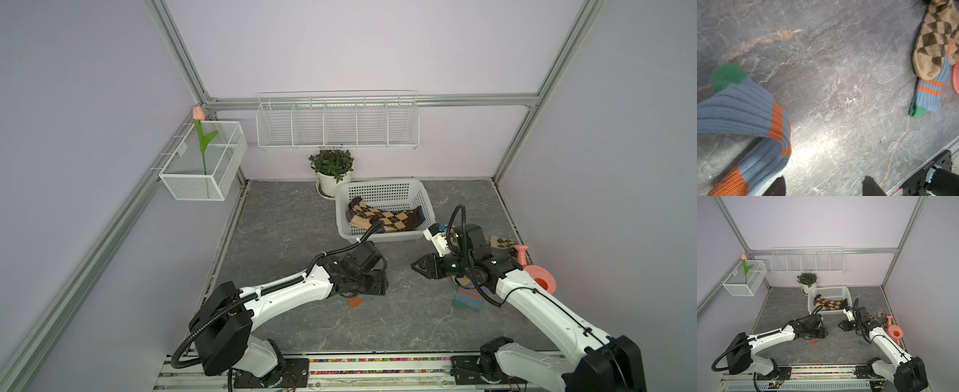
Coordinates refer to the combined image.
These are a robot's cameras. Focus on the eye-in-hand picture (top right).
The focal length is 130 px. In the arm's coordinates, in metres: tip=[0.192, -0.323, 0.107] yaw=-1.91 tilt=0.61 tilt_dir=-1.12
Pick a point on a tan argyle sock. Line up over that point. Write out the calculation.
Tan argyle sock: at (931, 45)
Where the gripper would land: (792, 148)
Gap right in the image: about 0.280 m
Gap up in the image: about 0.168 m
Image right, in the arm's axes = (cos(yaw), sin(yaw)) = (cos(-1.91), sin(-1.91)) = (-0.333, -0.943)
Image up, in the arm's axes = (-sin(yaw), cos(yaw)) = (0.943, -0.333)
Move = gap right * image right + gap up * image up = 0.280 * (-0.333, -0.943) + 0.168 * (0.943, -0.333) = (0.065, -0.320) m
New position = tip + move = (0.192, -0.323) + (0.065, -0.320) = (0.257, -0.643) m
Length of the move = sqrt(0.065^2 + (-0.320)^2) = 0.327 m
Lined up before the move (within 0.02 m)? 0.327 >= 0.02, so no
